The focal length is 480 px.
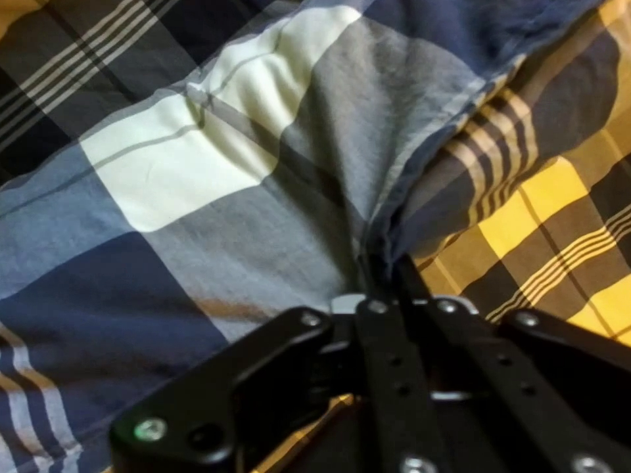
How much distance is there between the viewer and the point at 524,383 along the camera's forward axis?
92 millimetres

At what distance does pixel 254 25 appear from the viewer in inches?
21.29

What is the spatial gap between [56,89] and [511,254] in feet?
2.067

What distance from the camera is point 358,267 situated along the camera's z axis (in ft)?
0.522

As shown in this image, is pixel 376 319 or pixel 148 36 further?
pixel 148 36

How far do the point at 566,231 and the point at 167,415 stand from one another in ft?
2.501

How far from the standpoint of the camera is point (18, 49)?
494 mm

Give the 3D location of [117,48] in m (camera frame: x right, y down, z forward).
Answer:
(-0.213, -0.202, 0.510)

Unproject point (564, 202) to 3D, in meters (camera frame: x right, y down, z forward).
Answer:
(0.362, -0.049, 0.724)

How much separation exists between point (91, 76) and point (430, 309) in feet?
1.656

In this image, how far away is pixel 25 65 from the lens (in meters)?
0.495

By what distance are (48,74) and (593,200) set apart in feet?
2.422

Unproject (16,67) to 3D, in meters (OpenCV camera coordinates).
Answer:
(-0.315, -0.178, 0.495)

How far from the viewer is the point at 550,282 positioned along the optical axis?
748mm

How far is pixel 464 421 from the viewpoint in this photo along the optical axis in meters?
0.090

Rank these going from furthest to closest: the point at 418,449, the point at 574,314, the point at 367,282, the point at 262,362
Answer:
1. the point at 574,314
2. the point at 367,282
3. the point at 262,362
4. the point at 418,449

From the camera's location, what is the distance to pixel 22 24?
1.622 feet

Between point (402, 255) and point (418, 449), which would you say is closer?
point (418, 449)

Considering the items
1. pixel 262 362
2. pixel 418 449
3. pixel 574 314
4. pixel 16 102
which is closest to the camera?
pixel 418 449

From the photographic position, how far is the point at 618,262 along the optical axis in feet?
2.507

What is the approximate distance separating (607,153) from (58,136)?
730mm

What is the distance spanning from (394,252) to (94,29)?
0.490 m

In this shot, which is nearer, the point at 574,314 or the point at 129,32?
the point at 129,32
